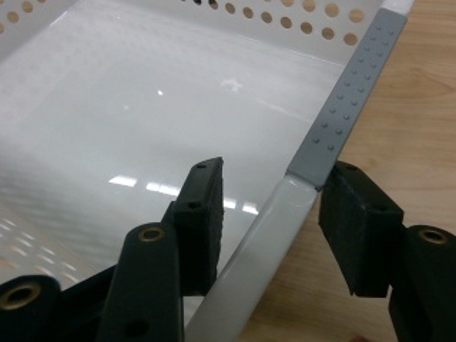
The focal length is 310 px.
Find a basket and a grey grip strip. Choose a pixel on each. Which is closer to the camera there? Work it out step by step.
Basket: at (103, 91), depth: about 21.8 cm
Grey grip strip: at (317, 156), depth: about 8.8 cm
Depths: 8.8 < 21.8
Closer to the camera: grey grip strip
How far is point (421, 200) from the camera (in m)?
0.16
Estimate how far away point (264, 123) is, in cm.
19.0
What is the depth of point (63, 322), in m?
0.05
